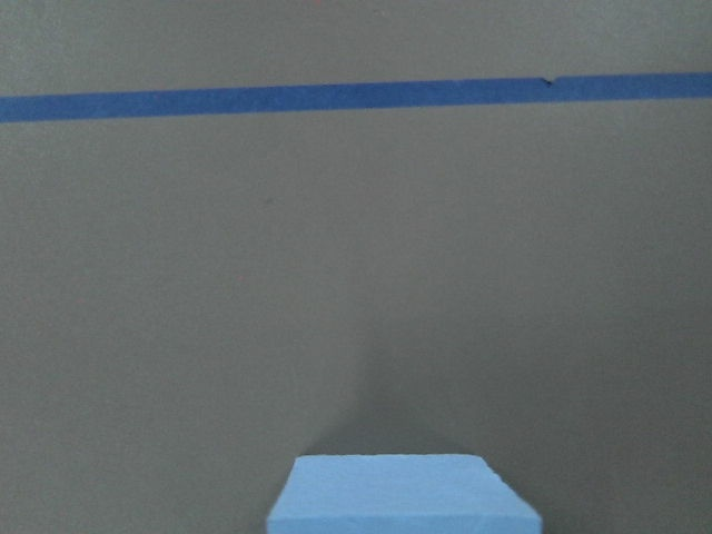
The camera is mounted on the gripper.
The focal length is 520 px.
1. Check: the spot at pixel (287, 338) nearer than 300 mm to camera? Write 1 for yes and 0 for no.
1
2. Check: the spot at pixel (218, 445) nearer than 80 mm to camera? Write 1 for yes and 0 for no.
0
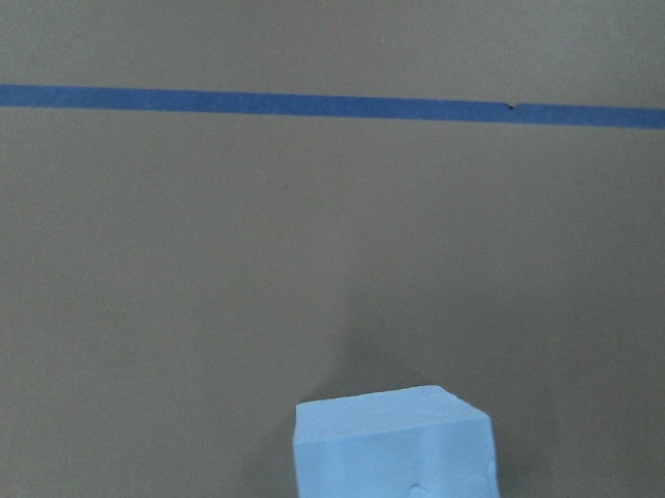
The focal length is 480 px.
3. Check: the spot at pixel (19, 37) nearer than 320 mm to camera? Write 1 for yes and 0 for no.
1
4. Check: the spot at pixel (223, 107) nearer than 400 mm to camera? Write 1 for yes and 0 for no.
1
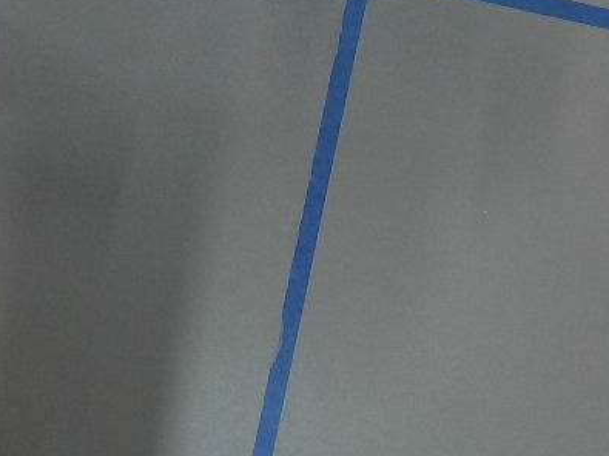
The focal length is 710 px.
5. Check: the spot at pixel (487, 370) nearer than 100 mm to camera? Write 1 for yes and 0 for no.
0
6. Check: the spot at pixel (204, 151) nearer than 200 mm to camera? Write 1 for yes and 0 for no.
0
